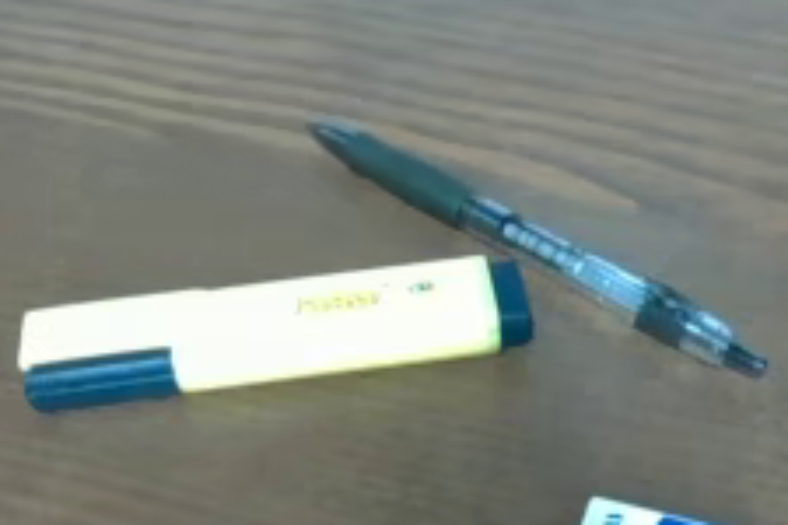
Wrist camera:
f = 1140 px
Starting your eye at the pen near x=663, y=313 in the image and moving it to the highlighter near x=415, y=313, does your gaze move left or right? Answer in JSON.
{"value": "left"}
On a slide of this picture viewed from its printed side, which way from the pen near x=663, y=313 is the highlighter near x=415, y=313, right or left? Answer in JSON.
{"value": "left"}
